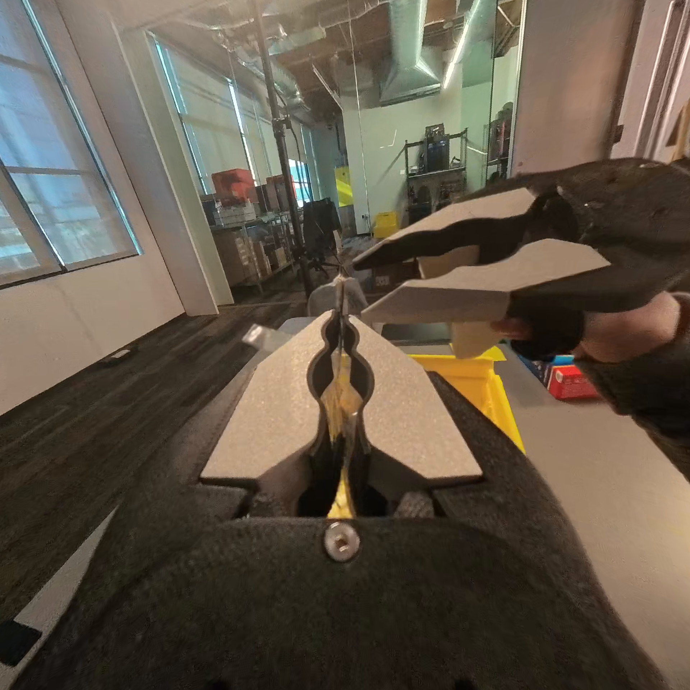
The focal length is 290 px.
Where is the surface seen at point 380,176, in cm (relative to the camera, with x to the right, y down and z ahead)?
(61.1, -288.3, 494.6)

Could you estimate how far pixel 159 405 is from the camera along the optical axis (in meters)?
1.770

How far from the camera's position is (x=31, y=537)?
109.2 cm

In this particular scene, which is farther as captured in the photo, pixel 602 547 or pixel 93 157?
pixel 93 157

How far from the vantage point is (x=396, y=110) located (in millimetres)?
4504

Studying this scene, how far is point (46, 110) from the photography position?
221.8 cm

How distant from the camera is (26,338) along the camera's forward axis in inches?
77.71

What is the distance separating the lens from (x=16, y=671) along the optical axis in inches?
8.60

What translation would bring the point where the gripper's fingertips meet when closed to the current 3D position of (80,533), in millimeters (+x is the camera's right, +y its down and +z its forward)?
(-983, 716, 925)

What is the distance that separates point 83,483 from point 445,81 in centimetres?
598.3

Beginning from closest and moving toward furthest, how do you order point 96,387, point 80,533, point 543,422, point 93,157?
point 543,422 < point 80,533 < point 96,387 < point 93,157

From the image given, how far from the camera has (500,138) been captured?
350.1 cm

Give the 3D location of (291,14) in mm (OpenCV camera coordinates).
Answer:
(-580, -3566, 3124)

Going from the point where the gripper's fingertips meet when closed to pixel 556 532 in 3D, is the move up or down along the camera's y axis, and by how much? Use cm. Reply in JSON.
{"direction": "down", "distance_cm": 5.1}

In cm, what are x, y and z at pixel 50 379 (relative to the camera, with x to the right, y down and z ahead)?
(-212.3, 24.7, 208.7)

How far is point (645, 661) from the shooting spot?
0.041 metres

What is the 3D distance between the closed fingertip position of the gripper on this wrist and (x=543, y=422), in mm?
344

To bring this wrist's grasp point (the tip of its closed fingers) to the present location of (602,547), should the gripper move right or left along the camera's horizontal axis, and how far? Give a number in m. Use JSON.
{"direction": "right", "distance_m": 0.211}

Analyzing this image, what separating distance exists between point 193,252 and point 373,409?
11.297 feet

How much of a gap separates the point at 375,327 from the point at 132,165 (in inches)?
129.75

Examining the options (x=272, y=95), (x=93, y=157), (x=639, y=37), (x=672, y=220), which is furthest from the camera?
(x=639, y=37)

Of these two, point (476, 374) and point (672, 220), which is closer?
point (672, 220)

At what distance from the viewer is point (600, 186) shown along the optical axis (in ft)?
0.459

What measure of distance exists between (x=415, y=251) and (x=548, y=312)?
7.3cm

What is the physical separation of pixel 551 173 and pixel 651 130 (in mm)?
5037

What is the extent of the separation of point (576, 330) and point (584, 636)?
0.124m

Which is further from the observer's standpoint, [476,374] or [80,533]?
[80,533]
